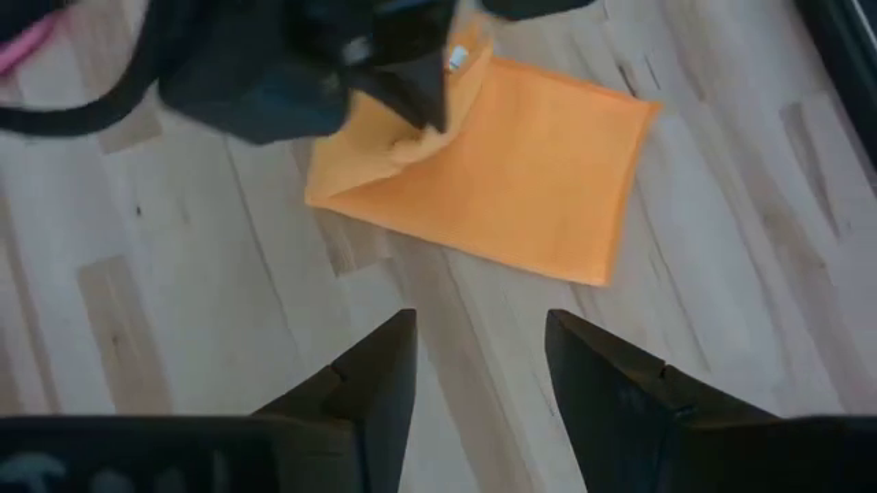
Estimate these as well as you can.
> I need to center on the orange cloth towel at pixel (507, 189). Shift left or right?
right
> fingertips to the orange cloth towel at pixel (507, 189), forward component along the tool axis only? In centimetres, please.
22.6 centimetres
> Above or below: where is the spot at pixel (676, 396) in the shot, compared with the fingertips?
below
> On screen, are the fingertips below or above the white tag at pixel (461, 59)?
below
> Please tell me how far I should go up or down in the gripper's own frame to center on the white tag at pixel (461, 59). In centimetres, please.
6.9 centimetres up
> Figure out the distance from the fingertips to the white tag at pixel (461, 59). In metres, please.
0.215 metres
